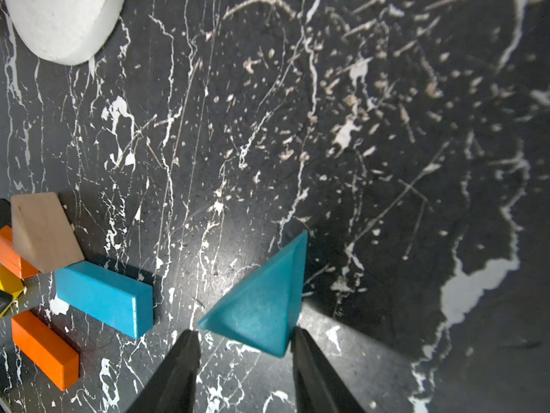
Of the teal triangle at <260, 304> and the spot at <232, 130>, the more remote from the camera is the spot at <232, 130>.
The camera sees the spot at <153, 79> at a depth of 125 mm.
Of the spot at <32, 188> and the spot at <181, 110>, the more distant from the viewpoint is the spot at <32, 188>.
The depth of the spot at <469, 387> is 98 mm.
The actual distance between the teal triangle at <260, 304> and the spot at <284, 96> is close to 82 mm.
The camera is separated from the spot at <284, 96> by 105 mm.
